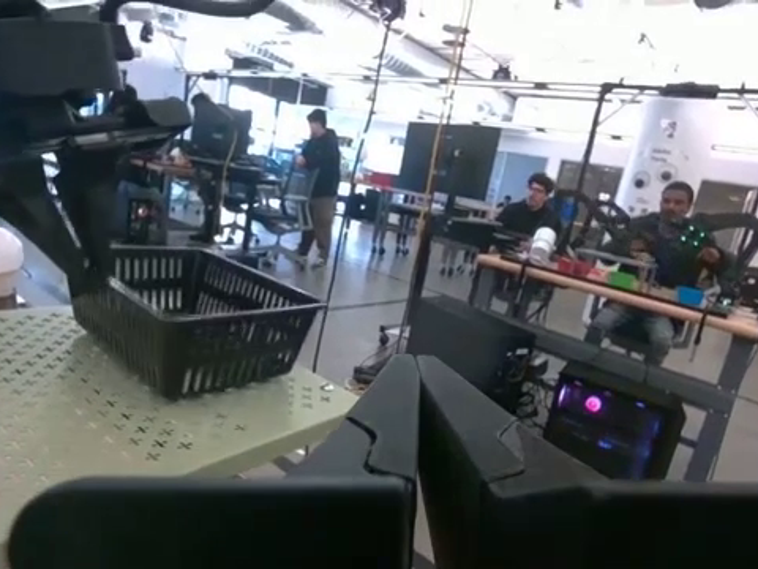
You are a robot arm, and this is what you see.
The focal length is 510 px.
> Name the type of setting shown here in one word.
Lab
> How far away does the tray near (190,323) sit from the point where this was shot (cm)?
roughly 24.8 cm
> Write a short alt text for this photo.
A black plastic basket sits on a pale perforated table in a robotics workspace, with people in the background.
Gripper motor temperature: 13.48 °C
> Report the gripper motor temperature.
The gripper motor temperature is 13.48 °C.
> is the tray near (190,323) more right than the gripper fingers
no
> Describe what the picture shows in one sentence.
Dark gripper jaws are in the foreground beside a table holding a black slatted basket, while one person stands and two others sit at a workbench in a bright, open room.
